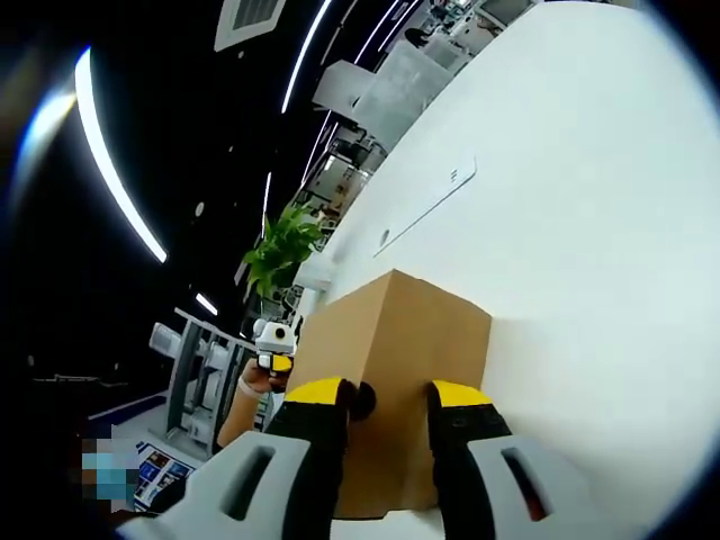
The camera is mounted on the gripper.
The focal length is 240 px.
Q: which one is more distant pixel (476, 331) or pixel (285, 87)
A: Pixel (285, 87).
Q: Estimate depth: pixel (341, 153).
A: About 504.3 cm.
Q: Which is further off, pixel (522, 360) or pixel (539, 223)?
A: Pixel (539, 223).
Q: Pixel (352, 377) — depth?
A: About 10.6 cm.
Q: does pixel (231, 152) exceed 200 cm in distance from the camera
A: Yes.
